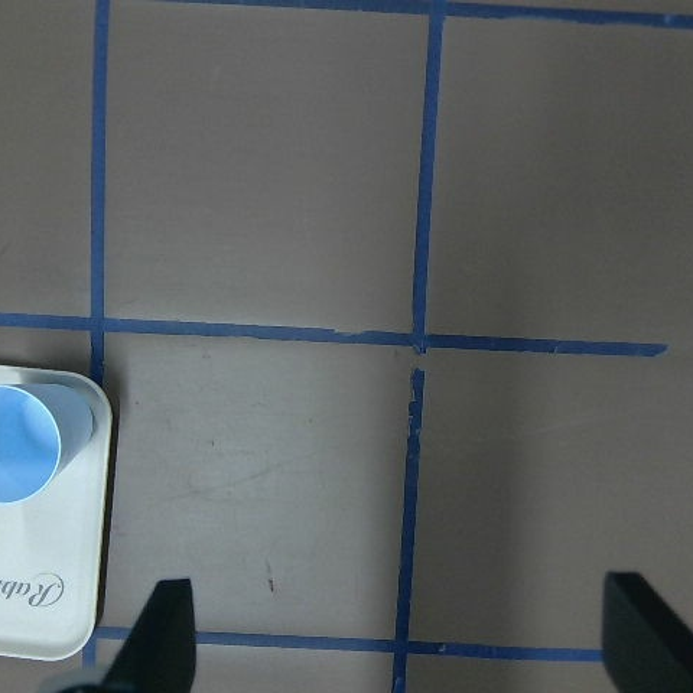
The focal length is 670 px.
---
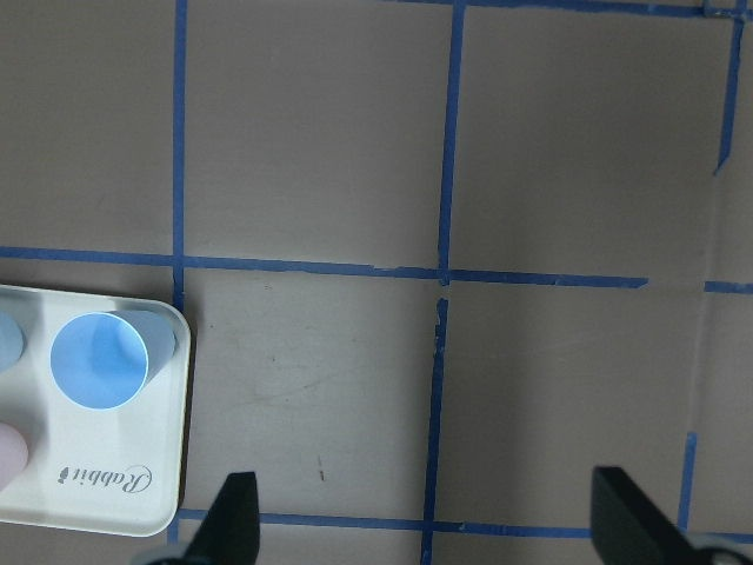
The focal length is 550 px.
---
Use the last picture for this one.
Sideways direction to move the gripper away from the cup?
Right
